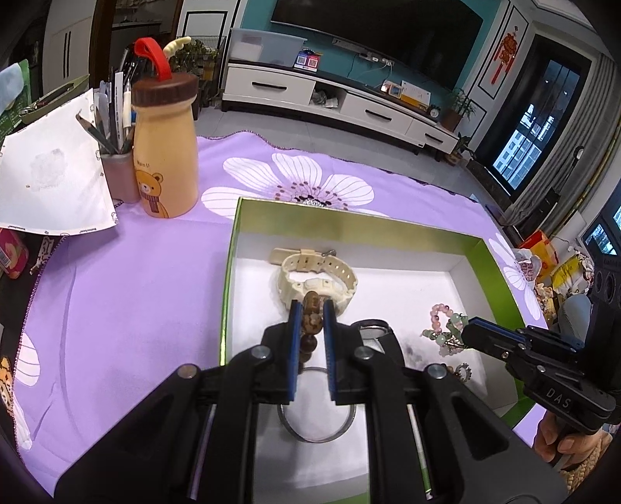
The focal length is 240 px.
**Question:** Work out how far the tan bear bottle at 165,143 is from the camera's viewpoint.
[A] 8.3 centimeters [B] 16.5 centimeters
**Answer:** [B]

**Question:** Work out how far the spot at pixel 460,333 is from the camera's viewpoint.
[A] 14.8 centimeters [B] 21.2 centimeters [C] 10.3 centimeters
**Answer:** [A]

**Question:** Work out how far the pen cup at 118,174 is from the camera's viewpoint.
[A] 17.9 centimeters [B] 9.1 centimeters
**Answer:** [A]

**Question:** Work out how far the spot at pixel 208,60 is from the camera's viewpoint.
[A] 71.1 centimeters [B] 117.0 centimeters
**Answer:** [B]

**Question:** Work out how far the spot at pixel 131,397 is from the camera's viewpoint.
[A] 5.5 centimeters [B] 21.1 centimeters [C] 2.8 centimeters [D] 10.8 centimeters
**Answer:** [D]

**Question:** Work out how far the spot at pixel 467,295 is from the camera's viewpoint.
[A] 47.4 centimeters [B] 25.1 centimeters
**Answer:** [B]

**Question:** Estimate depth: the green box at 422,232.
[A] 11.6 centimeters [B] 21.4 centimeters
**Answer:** [B]

